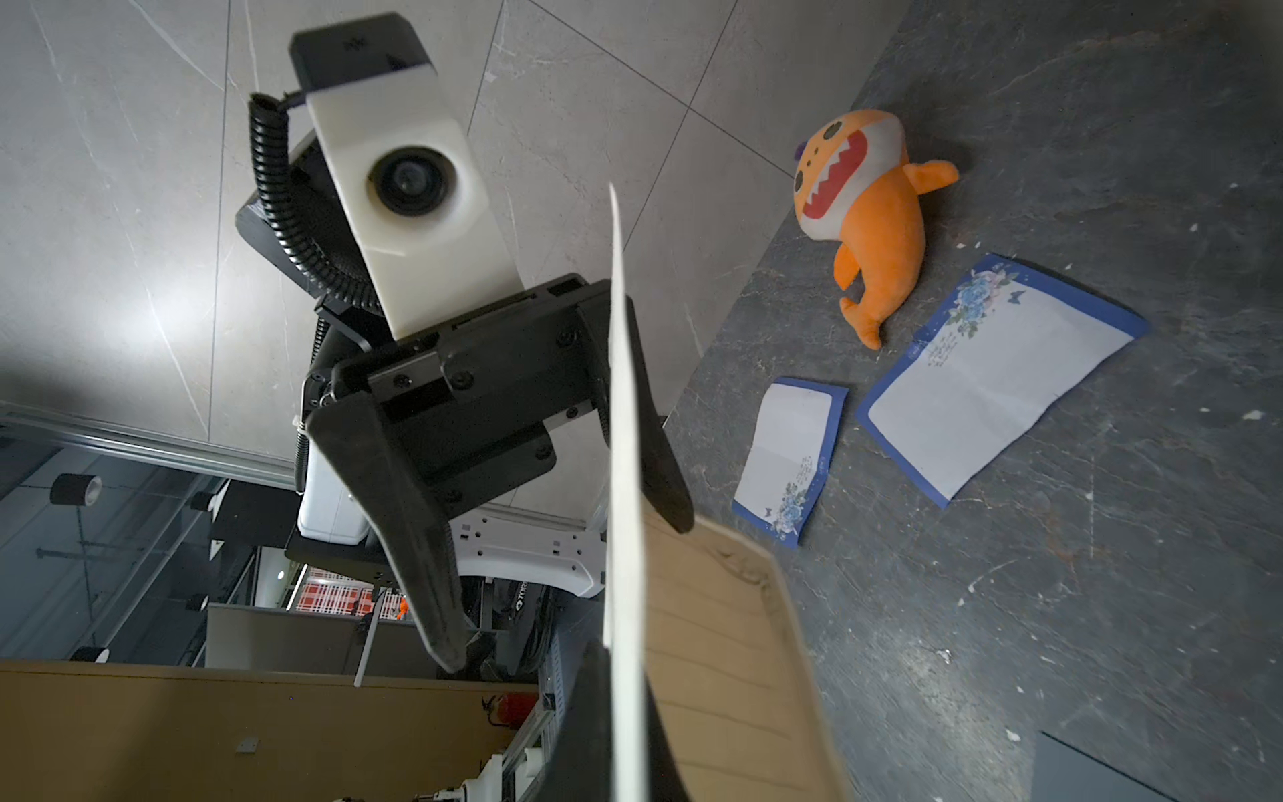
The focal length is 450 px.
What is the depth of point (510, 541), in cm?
52.4
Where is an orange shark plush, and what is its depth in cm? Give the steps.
Position in the image: (857, 185)
Opposite edges: (794, 196), (924, 249)
Size in pixels = √((924 - 794)² + (249 - 196)²) = 140 px
Real size ≈ 14.2 cm
Distance from the camera = focal length · real size / size in pixels = 450 · 14.2 / 140 = 45.6 cm
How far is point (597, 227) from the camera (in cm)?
66.0
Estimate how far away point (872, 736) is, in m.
0.37
